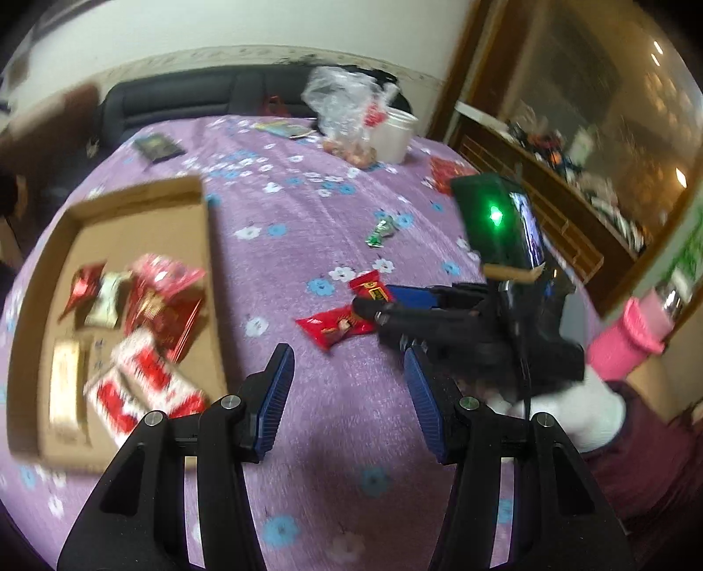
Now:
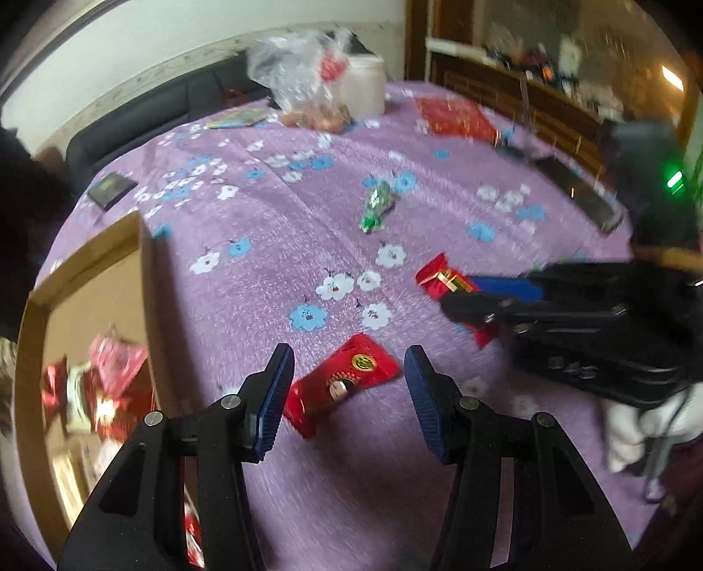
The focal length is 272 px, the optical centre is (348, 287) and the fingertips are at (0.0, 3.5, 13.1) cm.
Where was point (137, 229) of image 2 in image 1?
[199, 190]
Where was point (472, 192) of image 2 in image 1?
[453, 240]
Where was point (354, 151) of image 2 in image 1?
[373, 187]
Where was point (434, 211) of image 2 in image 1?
[421, 246]
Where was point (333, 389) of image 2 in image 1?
[336, 326]
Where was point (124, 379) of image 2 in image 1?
[178, 286]
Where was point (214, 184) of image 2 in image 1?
[261, 178]
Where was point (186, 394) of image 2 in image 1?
[220, 316]
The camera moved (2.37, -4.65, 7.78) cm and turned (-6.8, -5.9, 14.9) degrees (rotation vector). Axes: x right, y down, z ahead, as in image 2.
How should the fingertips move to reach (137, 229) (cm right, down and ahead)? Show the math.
Match in image 1: (199, 190)
Lens distortion: too large to triangulate
Depth by eye ~ 20.8 cm
Right of the camera ~ -21.3 cm
Down from the camera ~ -5.9 cm
From the fingertips = (right, down, depth) - fingertips = (-21.3, -5.9, 20.8) - (0.0, 3.5, 13.1) = (-21.3, -9.4, 7.7) cm
If I closed now, would that point be between the fingertips? no
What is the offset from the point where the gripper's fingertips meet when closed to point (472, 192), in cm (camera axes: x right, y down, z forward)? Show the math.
Match in image 1: (453, 240)
Lens distortion: too large to triangulate
Depth by eye ~ 25.6 cm
Right of the camera ~ 13.3 cm
Down from the camera ~ -10.2 cm
From the fingertips = (right, down, depth) - fingertips = (13.3, -10.2, 25.6) - (0.0, 3.5, 13.1) = (13.3, -13.7, 12.5) cm
If I closed now, would that point be between the fingertips? no
